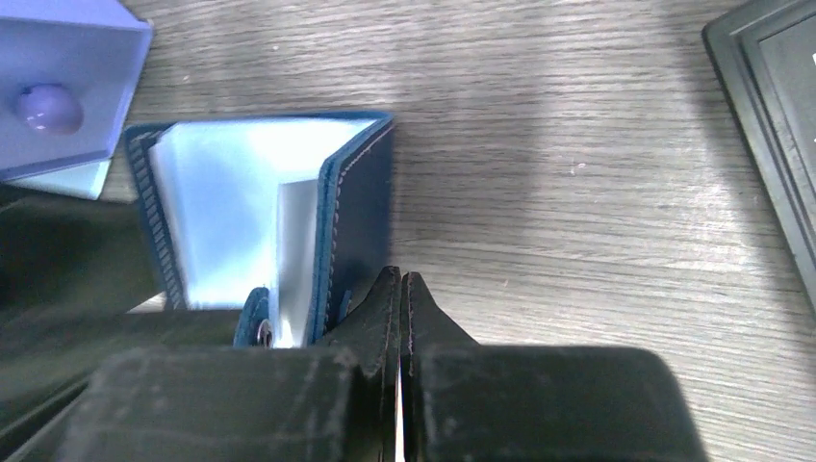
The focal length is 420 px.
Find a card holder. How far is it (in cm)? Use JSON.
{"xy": [335, 182], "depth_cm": 10.1}
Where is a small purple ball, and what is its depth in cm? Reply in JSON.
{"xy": [49, 108], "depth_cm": 14.8}
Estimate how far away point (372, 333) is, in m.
0.087
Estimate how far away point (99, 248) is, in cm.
12.8
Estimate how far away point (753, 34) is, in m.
0.086
